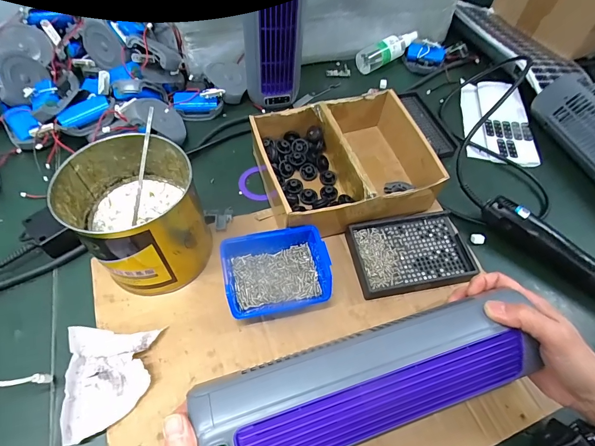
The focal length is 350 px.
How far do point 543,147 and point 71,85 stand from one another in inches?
28.03

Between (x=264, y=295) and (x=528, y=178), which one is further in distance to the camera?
(x=528, y=178)

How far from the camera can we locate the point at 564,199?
0.530 m

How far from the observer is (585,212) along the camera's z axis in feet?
1.724

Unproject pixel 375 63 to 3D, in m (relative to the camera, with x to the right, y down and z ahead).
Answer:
(0.141, -0.286, 0.622)

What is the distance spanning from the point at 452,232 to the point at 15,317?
1.658 feet

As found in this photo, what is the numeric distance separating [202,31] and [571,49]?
2.359ft

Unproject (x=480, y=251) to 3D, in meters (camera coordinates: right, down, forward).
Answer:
(0.237, 0.037, 0.450)

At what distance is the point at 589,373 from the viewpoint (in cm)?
27.5

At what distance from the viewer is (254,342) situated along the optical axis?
0.364 metres

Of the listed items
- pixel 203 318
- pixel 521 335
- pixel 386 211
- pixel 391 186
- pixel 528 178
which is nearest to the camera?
pixel 521 335

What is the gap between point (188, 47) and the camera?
55.2cm

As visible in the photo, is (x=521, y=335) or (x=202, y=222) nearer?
(x=521, y=335)

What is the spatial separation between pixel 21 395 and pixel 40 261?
0.141 meters

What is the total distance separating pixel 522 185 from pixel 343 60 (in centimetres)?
36.7

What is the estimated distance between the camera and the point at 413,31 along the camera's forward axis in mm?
653

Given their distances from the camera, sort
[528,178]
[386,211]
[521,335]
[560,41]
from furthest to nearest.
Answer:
[560,41], [528,178], [386,211], [521,335]

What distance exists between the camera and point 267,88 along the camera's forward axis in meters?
0.534

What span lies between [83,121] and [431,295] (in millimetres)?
503

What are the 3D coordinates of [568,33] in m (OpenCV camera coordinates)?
(0.563, -0.392, 0.719)

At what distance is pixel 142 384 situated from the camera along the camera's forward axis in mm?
321

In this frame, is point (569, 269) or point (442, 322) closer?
point (442, 322)

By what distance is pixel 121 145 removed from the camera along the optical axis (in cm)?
36.0
